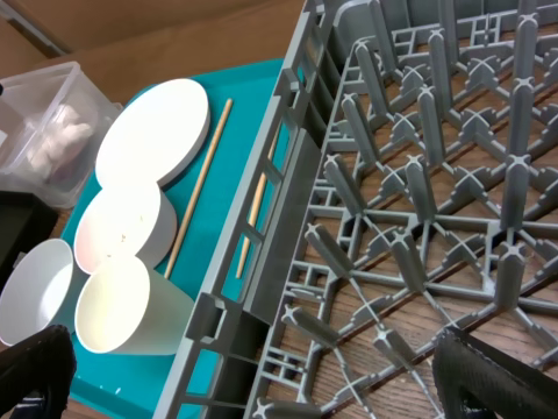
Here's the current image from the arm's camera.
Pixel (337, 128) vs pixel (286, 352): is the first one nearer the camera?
No.
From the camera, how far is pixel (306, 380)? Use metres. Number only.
0.271
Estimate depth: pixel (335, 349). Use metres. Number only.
0.275
